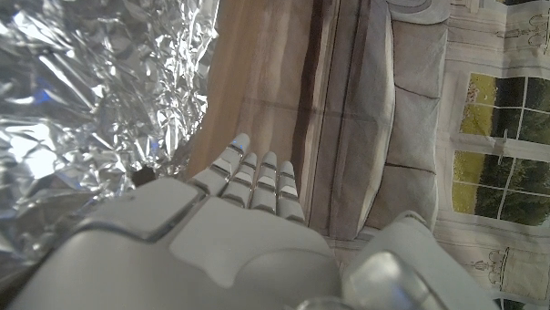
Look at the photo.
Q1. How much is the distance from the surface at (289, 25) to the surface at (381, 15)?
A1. 235 millimeters

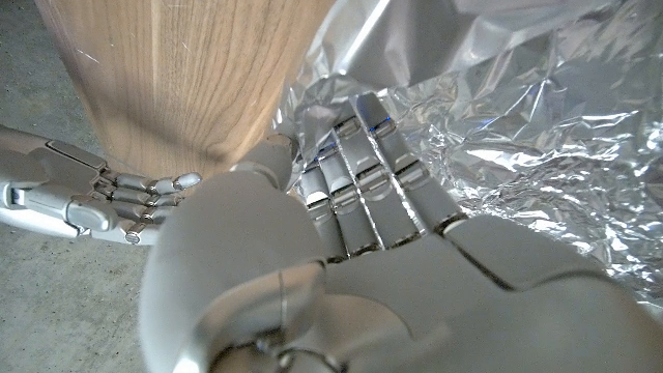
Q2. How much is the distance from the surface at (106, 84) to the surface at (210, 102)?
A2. 154 millimeters

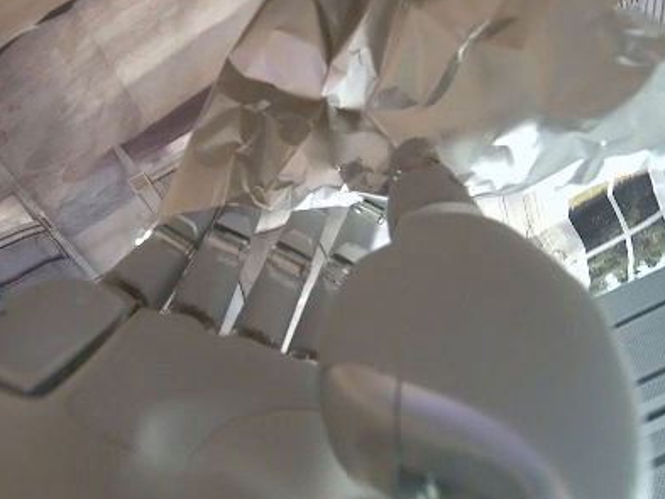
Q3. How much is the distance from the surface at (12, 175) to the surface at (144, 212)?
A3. 203 millimeters

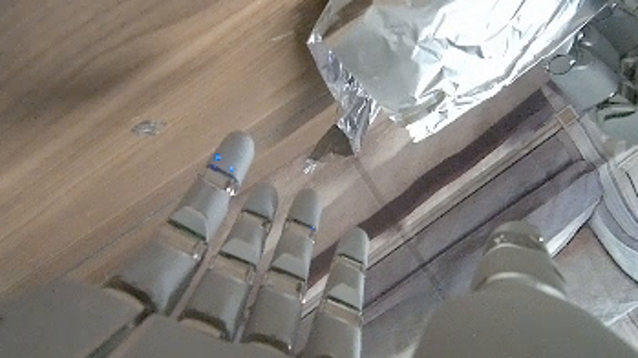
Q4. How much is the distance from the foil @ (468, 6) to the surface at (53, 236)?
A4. 321 millimeters

